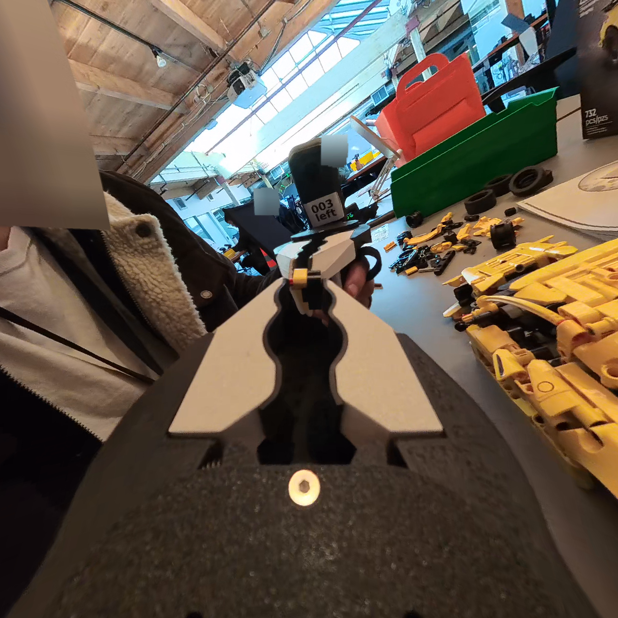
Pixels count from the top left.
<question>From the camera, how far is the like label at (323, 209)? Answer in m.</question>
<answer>roughly 0.284 m</answer>
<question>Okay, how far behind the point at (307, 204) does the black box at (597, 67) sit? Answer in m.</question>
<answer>roughly 0.098 m</answer>
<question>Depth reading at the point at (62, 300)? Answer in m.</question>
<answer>roughly 0.226 m</answer>
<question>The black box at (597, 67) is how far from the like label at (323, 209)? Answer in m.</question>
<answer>roughly 0.486 m</answer>
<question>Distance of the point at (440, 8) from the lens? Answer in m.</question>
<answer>roughly 4.976 m</answer>
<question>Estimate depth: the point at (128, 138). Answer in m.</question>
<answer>roughly 4.548 m</answer>
